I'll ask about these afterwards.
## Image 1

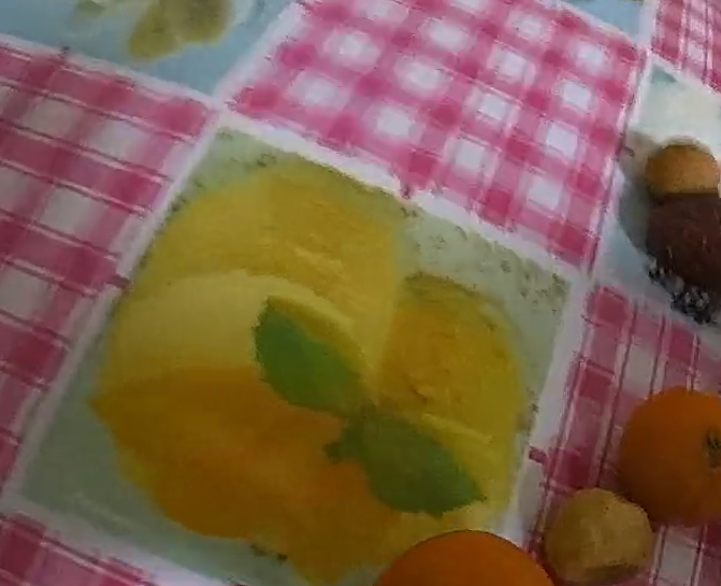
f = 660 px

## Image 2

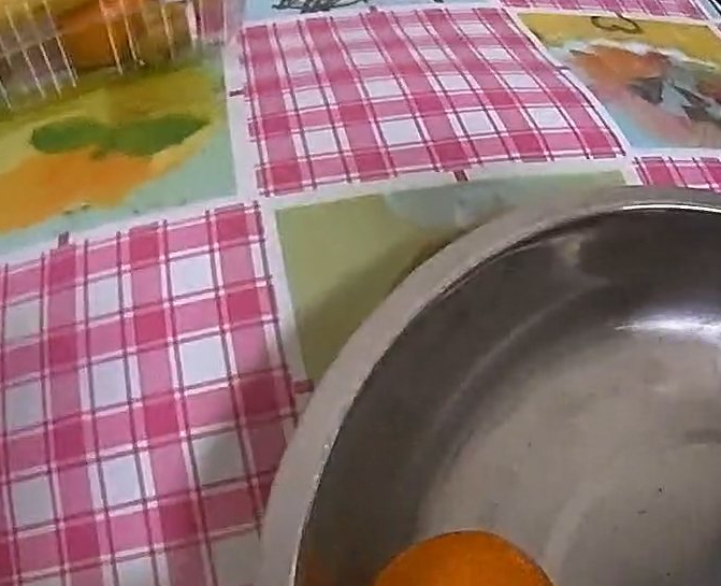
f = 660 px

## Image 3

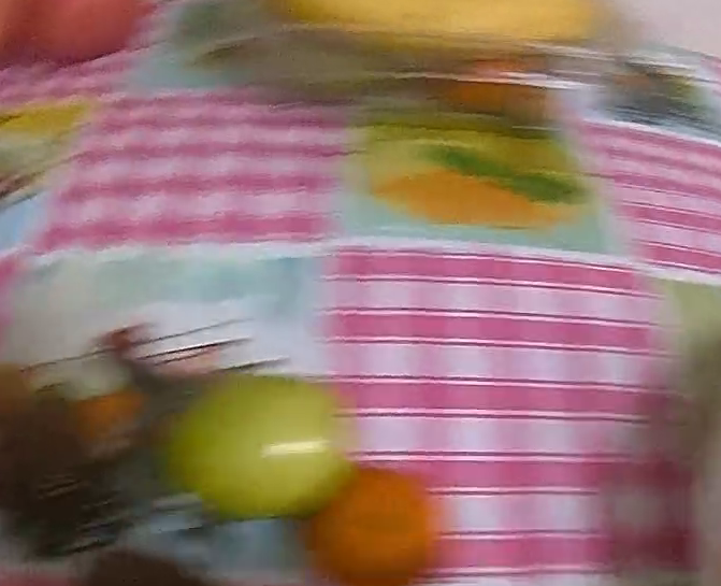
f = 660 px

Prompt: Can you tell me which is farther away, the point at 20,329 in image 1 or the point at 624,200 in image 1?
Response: the point at 624,200 in image 1

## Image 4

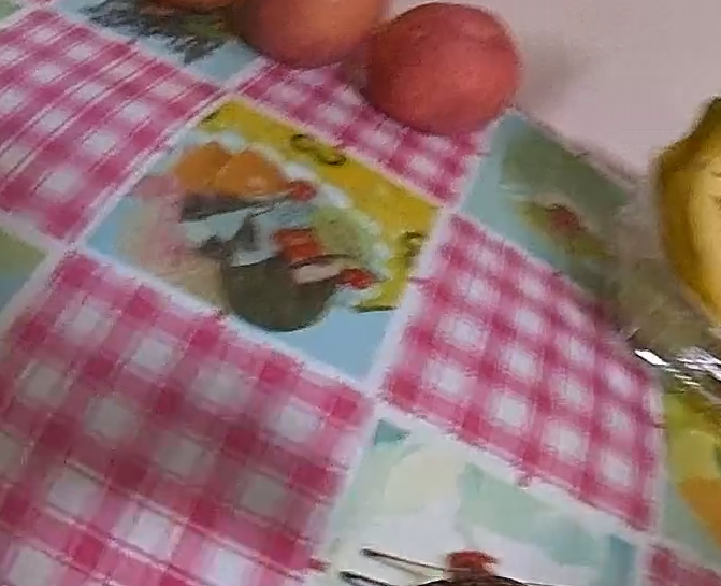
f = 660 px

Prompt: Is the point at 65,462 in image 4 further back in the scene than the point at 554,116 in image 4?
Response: no

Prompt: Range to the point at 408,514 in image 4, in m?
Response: 0.206 metres

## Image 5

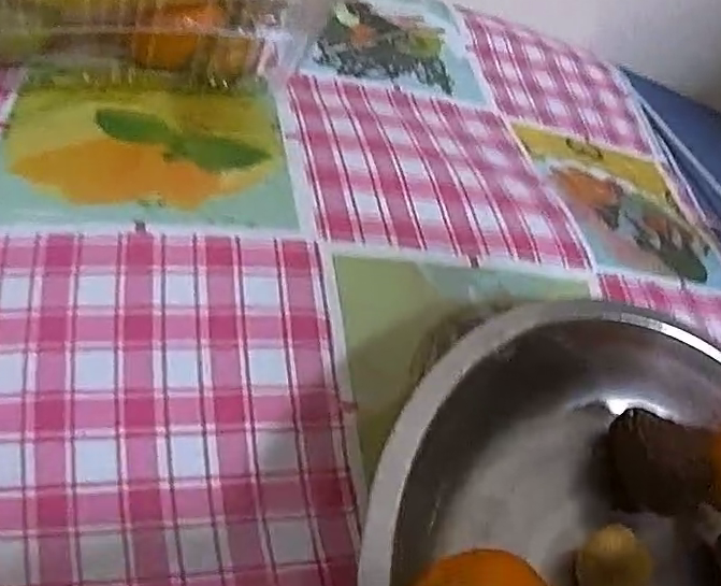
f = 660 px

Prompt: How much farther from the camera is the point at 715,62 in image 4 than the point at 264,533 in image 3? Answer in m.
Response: 0.161 metres

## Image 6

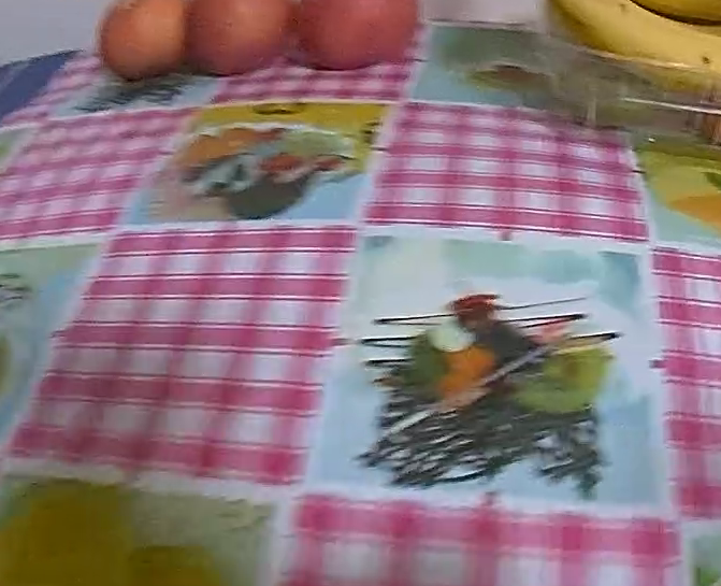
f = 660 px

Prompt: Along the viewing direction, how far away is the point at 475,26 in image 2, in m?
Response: 0.278 metres

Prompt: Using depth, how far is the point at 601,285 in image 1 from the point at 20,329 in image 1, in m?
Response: 0.165 metres

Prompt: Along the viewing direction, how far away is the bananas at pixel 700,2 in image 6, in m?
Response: 0.308 metres

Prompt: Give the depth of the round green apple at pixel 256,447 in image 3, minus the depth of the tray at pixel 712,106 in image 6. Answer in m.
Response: -0.132 metres

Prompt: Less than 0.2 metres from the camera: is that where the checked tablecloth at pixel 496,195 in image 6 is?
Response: no

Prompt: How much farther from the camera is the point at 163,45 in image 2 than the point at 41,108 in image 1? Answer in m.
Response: 0.060 metres

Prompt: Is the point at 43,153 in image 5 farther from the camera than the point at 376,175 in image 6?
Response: no

